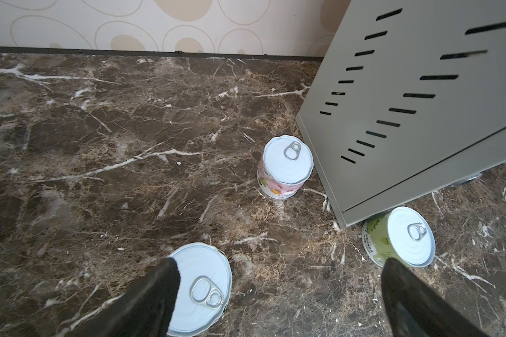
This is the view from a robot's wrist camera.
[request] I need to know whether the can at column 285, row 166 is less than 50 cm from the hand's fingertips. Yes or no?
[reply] Yes
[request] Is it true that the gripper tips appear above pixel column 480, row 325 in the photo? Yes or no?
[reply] Yes
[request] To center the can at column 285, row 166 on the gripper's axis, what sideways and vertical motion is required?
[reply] Right by 1.1 cm / down by 5.5 cm
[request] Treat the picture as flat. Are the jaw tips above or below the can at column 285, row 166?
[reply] Below
